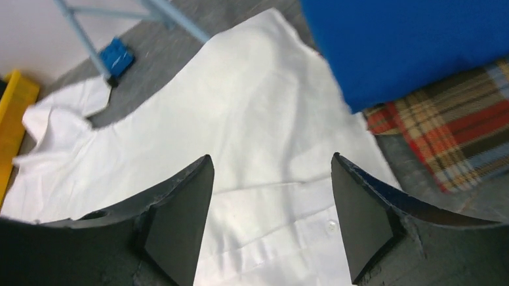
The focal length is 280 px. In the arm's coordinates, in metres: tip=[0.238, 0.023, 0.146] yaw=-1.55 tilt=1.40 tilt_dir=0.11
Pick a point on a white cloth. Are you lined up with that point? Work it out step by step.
White cloth: pixel (250, 108)
Where the gripper would land if lowered straight down: (342, 211)
Error right in the image ≈ -0.102 m
Error up in the image ≈ 0.136 m
Image right, in the arm's axes = (cos(yaw), sin(yaw)) = (cos(-1.55), sin(-1.55)) = (0.021, -1.000)
Image up, in the arm's axes = (-sin(yaw), cos(yaw)) = (1.000, 0.021)
Move = error right · image right + error up · image up = -0.102 · (0.021, -1.000) + 0.136 · (1.000, 0.021) = (0.134, 0.105) m
Goal = tip + move = (0.238, 0.023) + (0.134, 0.105) = (0.372, 0.128) m
Distance to move = √(0.134² + 0.105²) = 0.170 m
Lined up (within 0.02 m)? 0.170 ≥ 0.02, so no
